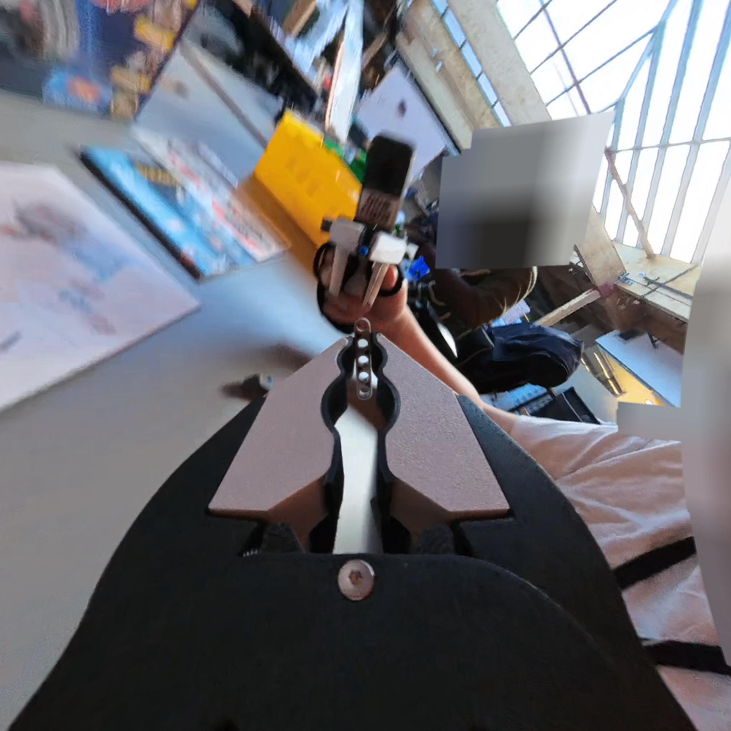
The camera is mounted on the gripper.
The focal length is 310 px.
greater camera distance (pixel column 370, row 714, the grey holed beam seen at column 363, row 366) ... The grey holed beam seen at column 363, row 366.
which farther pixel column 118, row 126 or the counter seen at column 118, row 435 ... Pixel column 118, row 126.
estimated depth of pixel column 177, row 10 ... 25.5 centimeters.
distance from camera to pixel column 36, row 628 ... 10.5 centimeters.
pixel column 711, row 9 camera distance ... 370.1 centimeters.
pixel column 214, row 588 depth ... 4.9 centimeters.
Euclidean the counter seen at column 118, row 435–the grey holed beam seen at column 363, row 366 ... 13.0 centimeters.
